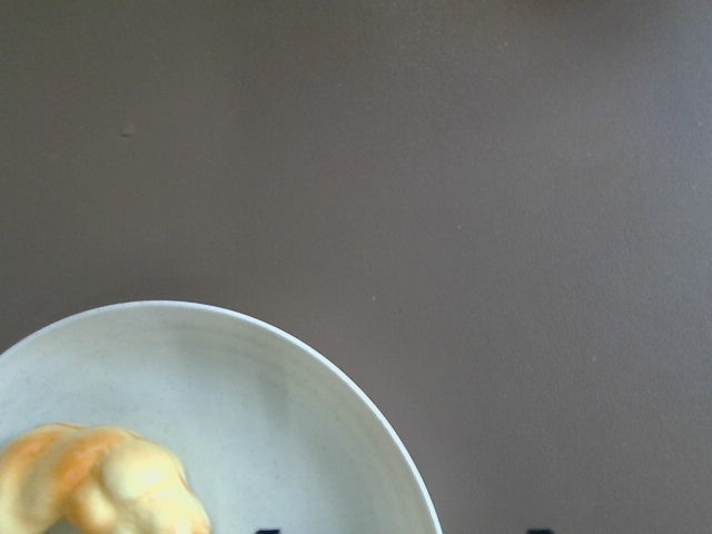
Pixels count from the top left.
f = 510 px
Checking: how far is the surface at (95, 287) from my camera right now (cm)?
around 21.3 centimeters
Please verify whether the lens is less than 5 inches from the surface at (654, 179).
no
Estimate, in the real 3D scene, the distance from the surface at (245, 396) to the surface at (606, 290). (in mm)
around 138 millimeters
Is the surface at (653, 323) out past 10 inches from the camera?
no
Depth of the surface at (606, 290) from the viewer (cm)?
around 18.8 centimeters
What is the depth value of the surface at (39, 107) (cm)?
around 22.4 centimeters
